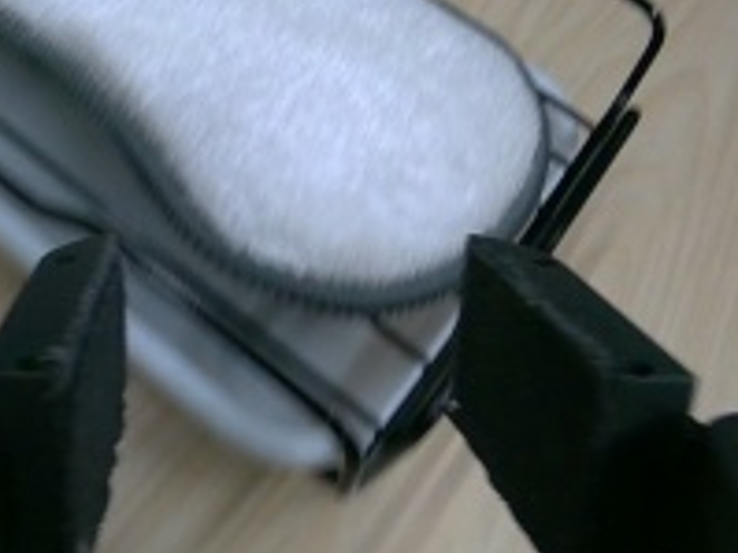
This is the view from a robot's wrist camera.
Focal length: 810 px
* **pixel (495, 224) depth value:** 17 centimeters
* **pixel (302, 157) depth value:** 15 centimeters
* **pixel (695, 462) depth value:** 8 centimeters
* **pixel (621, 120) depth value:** 21 centimeters
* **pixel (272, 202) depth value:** 15 centimeters
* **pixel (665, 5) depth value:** 32 centimeters
